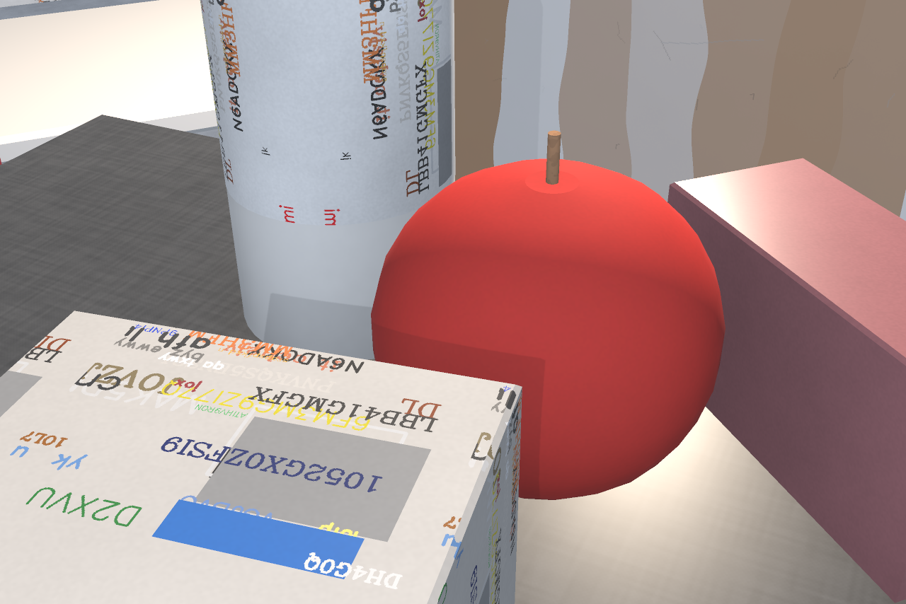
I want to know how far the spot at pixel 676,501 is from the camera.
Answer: approximately 22.3 centimetres
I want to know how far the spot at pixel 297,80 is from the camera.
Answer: approximately 22.7 centimetres
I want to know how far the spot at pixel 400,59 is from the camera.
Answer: approximately 23.1 centimetres
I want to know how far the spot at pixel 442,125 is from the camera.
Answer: approximately 25.1 centimetres
